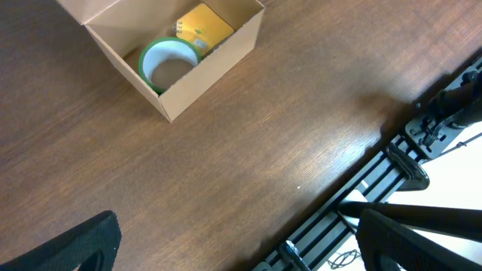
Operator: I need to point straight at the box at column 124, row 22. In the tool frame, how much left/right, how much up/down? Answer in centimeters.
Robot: left by 16.4 cm, then up by 6.5 cm
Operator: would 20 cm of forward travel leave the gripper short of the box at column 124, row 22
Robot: yes
